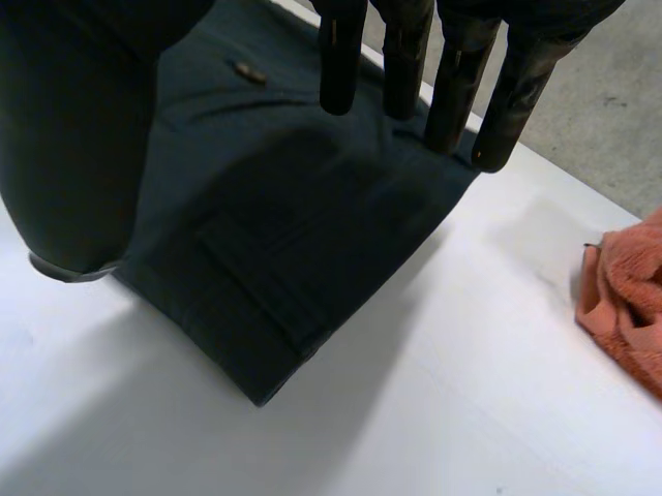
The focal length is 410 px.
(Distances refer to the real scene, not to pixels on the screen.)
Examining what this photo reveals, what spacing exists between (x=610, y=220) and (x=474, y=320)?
0.399 metres

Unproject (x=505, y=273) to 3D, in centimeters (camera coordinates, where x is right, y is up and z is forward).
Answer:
(12.4, -2.0, 28.2)

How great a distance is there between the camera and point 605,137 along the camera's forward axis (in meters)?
0.569

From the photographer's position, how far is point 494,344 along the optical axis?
0.219 meters

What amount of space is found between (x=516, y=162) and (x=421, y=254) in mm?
343

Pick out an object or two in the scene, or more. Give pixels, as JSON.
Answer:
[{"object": "small button", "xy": [246, 72]}]

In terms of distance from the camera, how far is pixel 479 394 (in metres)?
0.189

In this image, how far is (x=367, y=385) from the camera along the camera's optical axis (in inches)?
6.64

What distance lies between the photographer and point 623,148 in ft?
1.854

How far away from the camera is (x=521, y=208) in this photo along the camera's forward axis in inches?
15.49

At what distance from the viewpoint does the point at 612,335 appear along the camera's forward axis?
25.0 cm

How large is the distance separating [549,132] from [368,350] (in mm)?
563

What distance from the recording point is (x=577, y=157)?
59.5cm

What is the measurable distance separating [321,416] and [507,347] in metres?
0.123

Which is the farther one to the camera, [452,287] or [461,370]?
[452,287]

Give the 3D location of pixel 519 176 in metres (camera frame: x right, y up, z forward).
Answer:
(0.226, 0.081, 0.477)

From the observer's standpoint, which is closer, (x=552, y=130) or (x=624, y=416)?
(x=624, y=416)
